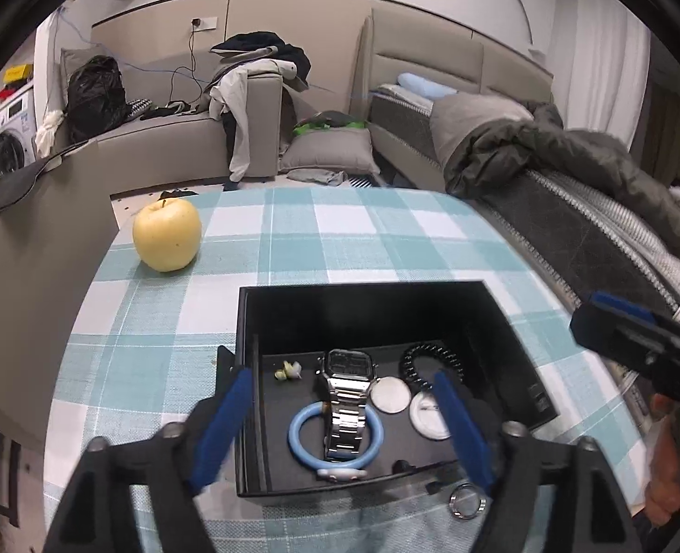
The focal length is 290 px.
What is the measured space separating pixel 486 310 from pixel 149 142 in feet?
4.45

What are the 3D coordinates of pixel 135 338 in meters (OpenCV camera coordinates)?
(-0.180, 0.050, 0.201)

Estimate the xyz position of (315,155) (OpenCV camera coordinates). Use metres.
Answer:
(-0.119, -0.593, 1.311)

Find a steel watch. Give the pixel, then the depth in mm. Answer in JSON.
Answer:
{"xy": [347, 401], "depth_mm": 168}

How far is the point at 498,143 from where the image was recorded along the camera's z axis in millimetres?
623

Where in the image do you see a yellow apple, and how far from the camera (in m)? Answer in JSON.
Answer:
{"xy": [167, 235], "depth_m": 0.230}

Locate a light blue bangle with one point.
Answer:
[300, 436]

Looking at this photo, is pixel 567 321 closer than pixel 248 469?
No

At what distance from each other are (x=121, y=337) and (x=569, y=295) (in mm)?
799

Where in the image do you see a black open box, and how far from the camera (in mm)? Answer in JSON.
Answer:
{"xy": [289, 303], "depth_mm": 177}

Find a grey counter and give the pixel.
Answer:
[29,242]

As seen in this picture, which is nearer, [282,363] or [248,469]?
[248,469]

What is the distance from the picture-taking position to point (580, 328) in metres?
0.08

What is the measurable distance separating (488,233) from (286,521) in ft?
1.52

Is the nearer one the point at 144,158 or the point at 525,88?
the point at 144,158

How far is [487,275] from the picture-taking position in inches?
13.19

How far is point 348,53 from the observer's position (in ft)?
4.74

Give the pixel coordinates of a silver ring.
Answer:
(467, 501)

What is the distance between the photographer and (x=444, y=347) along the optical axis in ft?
0.77

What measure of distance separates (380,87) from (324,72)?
1.289 ft

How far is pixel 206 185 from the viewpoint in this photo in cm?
119.0

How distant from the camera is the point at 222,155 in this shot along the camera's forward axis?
110.4 cm

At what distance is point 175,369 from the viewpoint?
0.619ft
